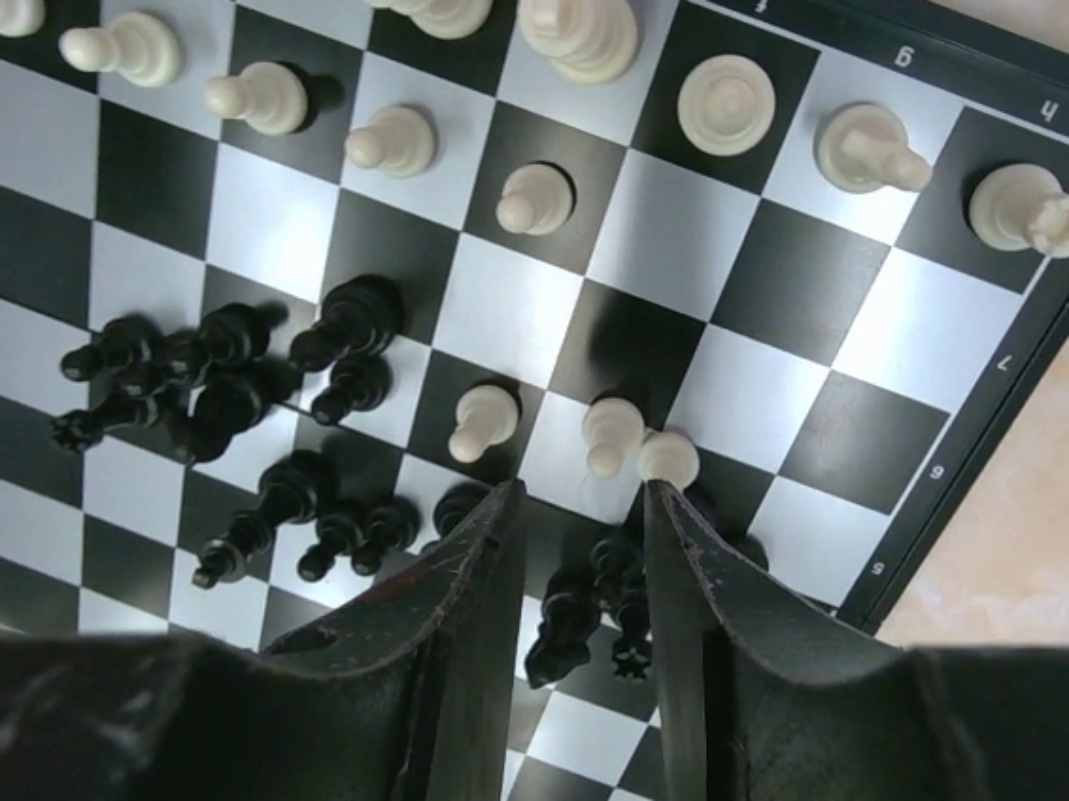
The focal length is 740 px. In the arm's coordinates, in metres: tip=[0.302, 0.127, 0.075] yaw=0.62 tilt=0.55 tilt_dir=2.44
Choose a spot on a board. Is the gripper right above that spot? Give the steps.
Board: at (845, 350)
Spot straight below the gripper: (603, 446)
Gap right in the image ≈ 0.055 m
Gap up in the image ≈ 0.021 m
Image right, in the arm's axes = (cos(yaw), sin(yaw)) = (cos(0.62), sin(0.62)) = (0.814, 0.581)
Image up, in the arm's axes = (-sin(yaw), cos(yaw)) = (-0.581, 0.814)
Move = gap right × image right + gap up × image up = 0.055 × (0.814, 0.581) + 0.021 × (-0.581, 0.814) = (0.033, 0.049) m
Goal = tip + move = (0.302, 0.127) + (0.033, 0.049) = (0.335, 0.176) m
Length of the move = √(0.033² + 0.049²) = 0.059 m
Lined up (within 0.02 m)? 0.059 ≥ 0.02, so no
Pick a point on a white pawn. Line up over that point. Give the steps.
White pawn: at (136, 48)
Spot straight below the gripper: (603, 446)
Gap right in the image ≈ -0.107 m
Gap up in the image ≈ 0.085 m
Image right, in the arm's axes = (cos(yaw), sin(yaw)) = (cos(0.62), sin(0.62)) = (0.814, 0.581)
Image up, in the arm's axes = (-sin(yaw), cos(yaw)) = (-0.581, 0.814)
Move = gap right × image right + gap up × image up = -0.107 × (0.814, 0.581) + 0.085 × (-0.581, 0.814) = (-0.136, 0.007) m
Goal = tip + move = (0.302, 0.127) + (-0.136, 0.007) = (0.166, 0.134) m
Length of the move = √((-0.136)² + 0.007²) = 0.136 m
Lined up before moving (within 0.02 m)? 0.136 ≥ 0.02, so no
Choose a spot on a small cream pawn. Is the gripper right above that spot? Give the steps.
Small cream pawn: at (488, 412)
Spot straight below the gripper: (603, 446)
Gap right in the image ≈ -0.032 m
Gap up in the image ≈ 0.002 m
Image right, in the arm's axes = (cos(yaw), sin(yaw)) = (cos(0.62), sin(0.62)) = (0.814, 0.581)
Image up, in the arm's axes = (-sin(yaw), cos(yaw)) = (-0.581, 0.814)
Move = gap right × image right + gap up × image up = -0.032 × (0.814, 0.581) + 0.002 × (-0.581, 0.814) = (-0.027, -0.017) m
Goal = tip + move = (0.302, 0.127) + (-0.027, -0.017) = (0.275, 0.110) m
Length of the move = √((-0.027)² + (-0.017)²) = 0.032 m
Lined up (within 0.02 m)? 0.032 ≥ 0.02, so no
